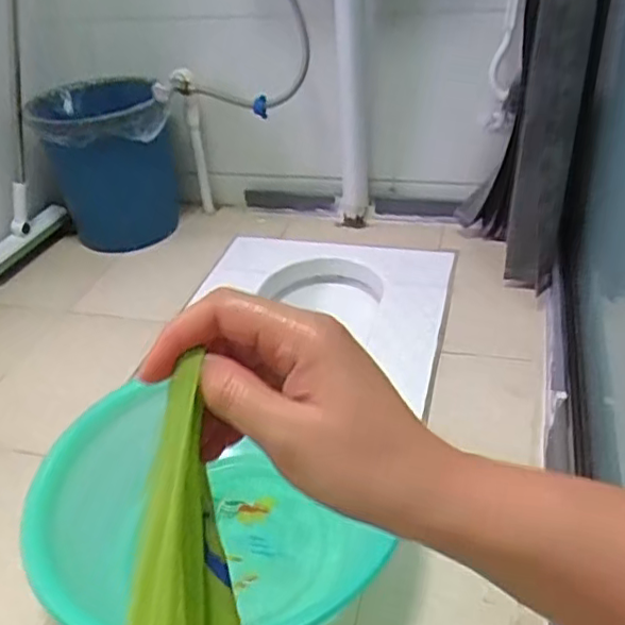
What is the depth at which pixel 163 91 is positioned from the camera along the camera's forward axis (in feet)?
3.865

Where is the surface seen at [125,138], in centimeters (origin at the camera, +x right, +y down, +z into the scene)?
(-32.0, -29.8, 113.1)

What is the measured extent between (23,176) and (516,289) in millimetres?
895

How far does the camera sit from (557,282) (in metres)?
1.051

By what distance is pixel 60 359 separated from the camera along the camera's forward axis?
3.343 feet

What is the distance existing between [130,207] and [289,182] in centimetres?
31.5

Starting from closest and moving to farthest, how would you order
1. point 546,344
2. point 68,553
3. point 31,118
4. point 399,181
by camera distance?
point 68,553 < point 546,344 < point 31,118 < point 399,181

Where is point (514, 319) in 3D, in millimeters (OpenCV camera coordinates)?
(309, 11, 1007)

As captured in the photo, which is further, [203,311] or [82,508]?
[82,508]

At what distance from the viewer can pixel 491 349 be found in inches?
38.03

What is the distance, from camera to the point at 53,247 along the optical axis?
50.70 inches

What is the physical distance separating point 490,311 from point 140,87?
72.5cm

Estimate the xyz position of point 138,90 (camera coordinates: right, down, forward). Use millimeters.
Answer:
(-312, -399, 1186)

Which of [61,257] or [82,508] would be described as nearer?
[82,508]

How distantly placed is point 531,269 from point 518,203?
13.5 cm

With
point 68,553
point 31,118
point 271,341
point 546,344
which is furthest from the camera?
point 31,118

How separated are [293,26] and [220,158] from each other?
14.52 inches

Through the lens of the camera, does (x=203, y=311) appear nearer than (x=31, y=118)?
Yes

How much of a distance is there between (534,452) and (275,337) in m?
0.671

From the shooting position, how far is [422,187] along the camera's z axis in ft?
4.161

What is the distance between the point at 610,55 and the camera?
0.912m

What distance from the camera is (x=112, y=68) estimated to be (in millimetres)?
1232

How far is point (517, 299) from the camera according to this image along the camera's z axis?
1.067 meters
